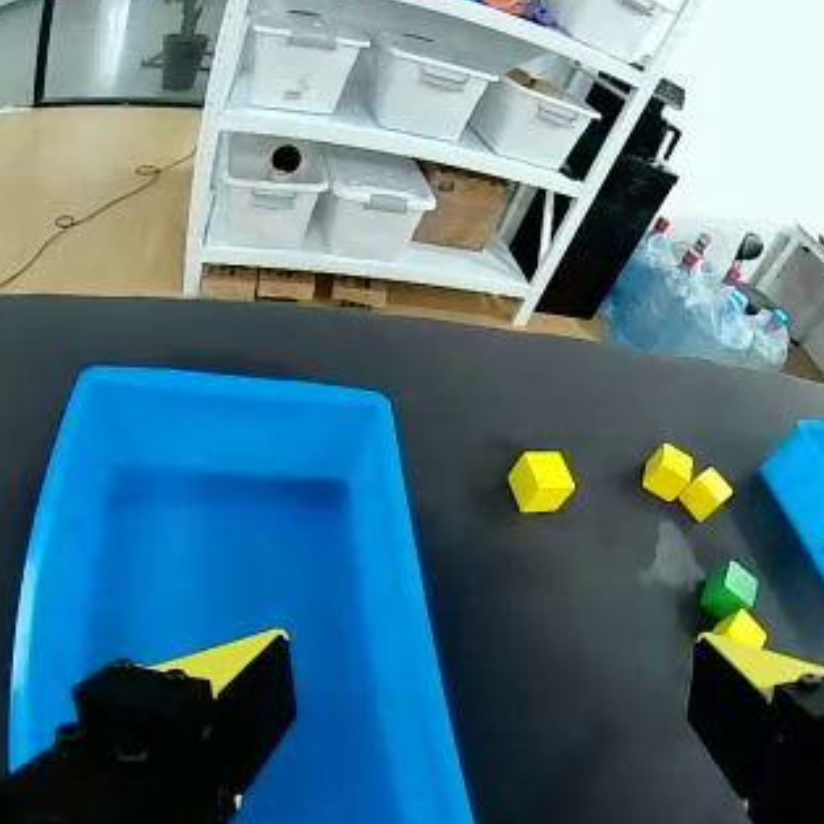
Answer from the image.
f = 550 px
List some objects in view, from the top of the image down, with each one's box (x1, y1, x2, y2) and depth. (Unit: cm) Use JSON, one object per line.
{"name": "white metal shelf", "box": [218, 79, 583, 197], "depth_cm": 118.2}
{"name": "clear plastic storage box", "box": [320, 150, 436, 260], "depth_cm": 139.1}
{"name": "cardboard box", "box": [412, 163, 509, 252], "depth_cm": 162.9}
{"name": "plastic water bottle", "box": [601, 218, 677, 323], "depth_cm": 188.2}
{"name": "white metal shelf", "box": [202, 223, 527, 299], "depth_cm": 176.7}
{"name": "cardboard box", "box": [199, 268, 257, 302], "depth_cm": 143.2}
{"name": "cardboard box", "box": [257, 270, 318, 302], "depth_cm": 148.2}
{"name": "cardboard box", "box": [331, 276, 388, 310], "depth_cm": 158.6}
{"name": "plastic water bottle", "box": [758, 310, 790, 370], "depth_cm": 179.7}
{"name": "yellow cube", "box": [643, 443, 693, 501], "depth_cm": 42.8}
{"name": "yellow cube", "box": [509, 451, 575, 514], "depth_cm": 36.2}
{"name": "yellow cube", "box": [680, 467, 732, 522], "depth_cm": 43.7}
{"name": "green cube", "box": [701, 562, 758, 619], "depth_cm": 36.2}
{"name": "yellow cube", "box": [711, 609, 769, 648], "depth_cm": 34.4}

